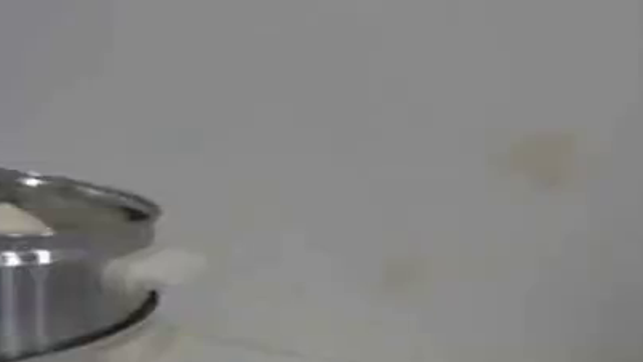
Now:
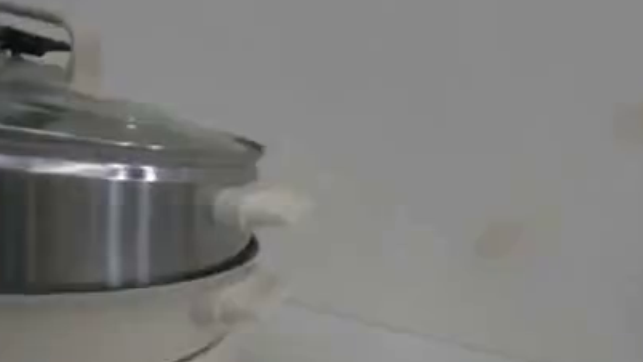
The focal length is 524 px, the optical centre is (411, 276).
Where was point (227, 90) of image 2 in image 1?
[140, 136]
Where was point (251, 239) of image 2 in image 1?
[151, 294]
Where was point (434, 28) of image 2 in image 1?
[336, 79]
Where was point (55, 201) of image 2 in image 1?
out of view
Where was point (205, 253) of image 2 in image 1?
[100, 319]
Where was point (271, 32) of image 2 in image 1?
[180, 82]
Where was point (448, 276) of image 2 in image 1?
[360, 307]
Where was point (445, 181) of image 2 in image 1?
[353, 219]
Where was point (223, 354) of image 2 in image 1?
out of view
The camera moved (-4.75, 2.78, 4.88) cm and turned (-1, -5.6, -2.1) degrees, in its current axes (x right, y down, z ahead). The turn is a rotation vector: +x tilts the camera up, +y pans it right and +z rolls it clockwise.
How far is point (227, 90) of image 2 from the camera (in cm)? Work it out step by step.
In image 1: (140, 136)
Lens distortion: small
Without the rotation = (140, 136) rotated by (1, 5.6, 2.1) degrees = (206, 124)
Shift in y = 124 − 90 = 34 px
Pixels from centre = 124 − 276 = -152 px
Depth = (focal length × move down − pixels from centre × move ahead) / shift = (524 × 2.78 − (-152) × 4.88) / 34 = (1456.72 − (-741.76)) / 34 = 2198.48 / 34 = 64.7 cm
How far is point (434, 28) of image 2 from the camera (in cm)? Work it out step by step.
In image 1: (336, 79)
Lens distortion: small
Without the rotation = (336, 79) rotated by (1, 5.6, 2.1) degrees = (395, 69)
Shift in y = 69 − 28 = 41 px
Pixels from centre = 69 − 276 = -207 px
Depth = (focal length × move down − pixels from centre × move ahead) / shift = (524 × 2.78 − (-207) × 4.88) / 41 = (1456.72 − (-1010.16)) / 41 = 2466.88 / 41 = 60.2 cm
